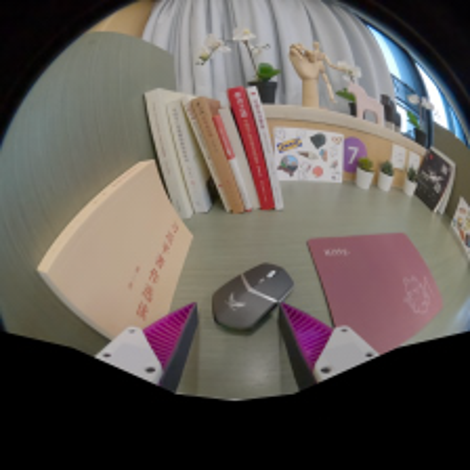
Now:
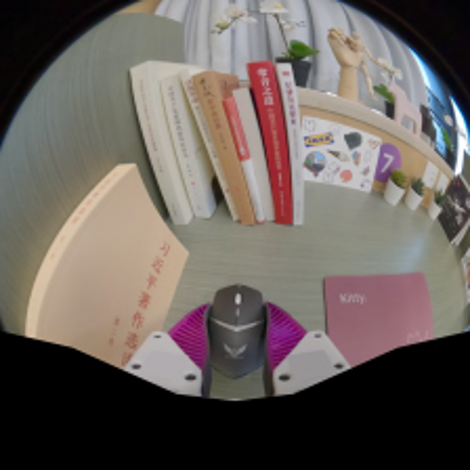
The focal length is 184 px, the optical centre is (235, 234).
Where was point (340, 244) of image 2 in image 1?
[318, 218]
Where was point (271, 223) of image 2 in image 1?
[257, 210]
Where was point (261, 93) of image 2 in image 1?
[238, 109]
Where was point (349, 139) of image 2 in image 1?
[315, 140]
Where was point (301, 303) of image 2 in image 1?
[291, 258]
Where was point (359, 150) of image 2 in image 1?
[325, 147]
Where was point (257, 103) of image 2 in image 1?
[236, 117]
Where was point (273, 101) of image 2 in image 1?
[247, 114]
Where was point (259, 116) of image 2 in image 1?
[238, 126]
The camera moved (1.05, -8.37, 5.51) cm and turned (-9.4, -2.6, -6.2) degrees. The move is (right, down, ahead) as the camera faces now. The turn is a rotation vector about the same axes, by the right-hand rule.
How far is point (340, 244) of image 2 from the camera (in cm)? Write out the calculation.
Same point in image 1: (318, 218)
Lens distortion: too large to triangulate
Depth by eye ≈ 26.7 cm
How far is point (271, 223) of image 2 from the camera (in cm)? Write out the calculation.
Same point in image 1: (257, 210)
Lens distortion: small
With the camera's turn undone = (257, 210) rotated by (9.4, 2.6, 6.2) degrees = (271, 181)
Shift in y = 181 - 223 = -42 px
Pixels from centre = 181 - 234 = -53 px
Depth = (focal length * move down - pixels from centre * move ahead) / shift = (184 * (-8.37) - (-53) * 5.51) / (-42) = (-1540.08 - (-292.03)) / (-42) = -1248.05 / (-42) = 29.7 cm
